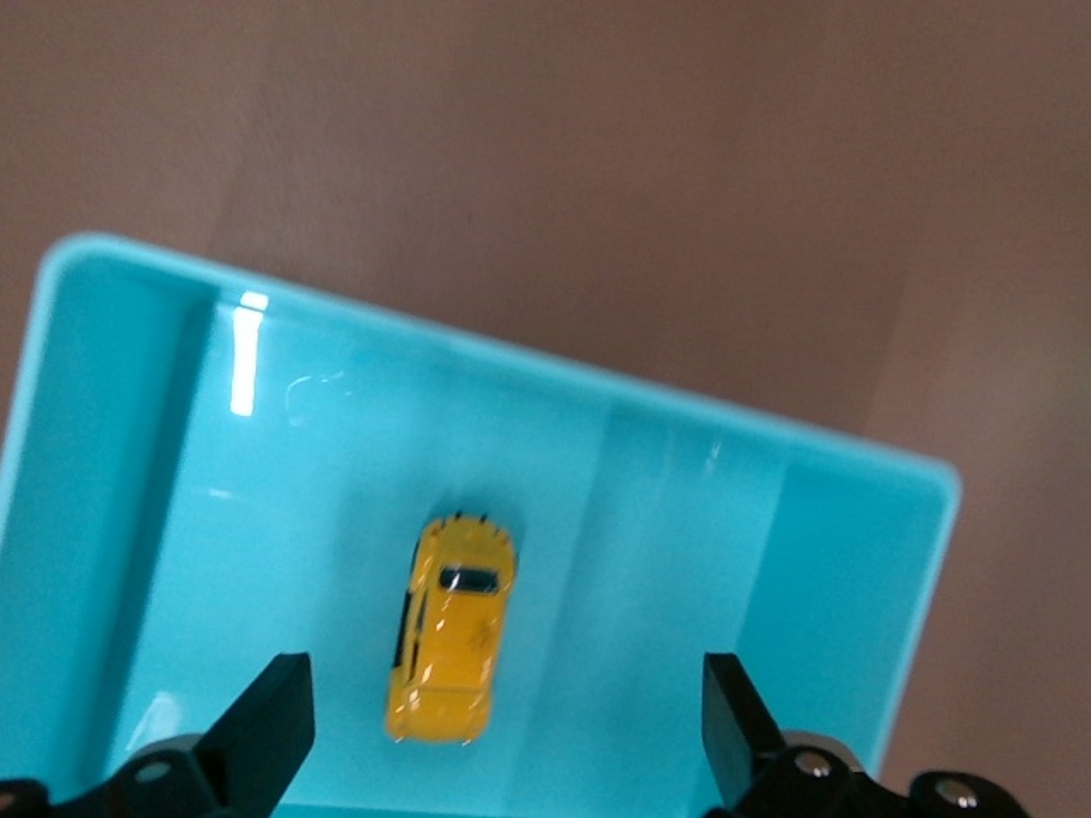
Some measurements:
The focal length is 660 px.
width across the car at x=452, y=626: 4.6 centimetres
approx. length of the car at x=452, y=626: 9.9 centimetres
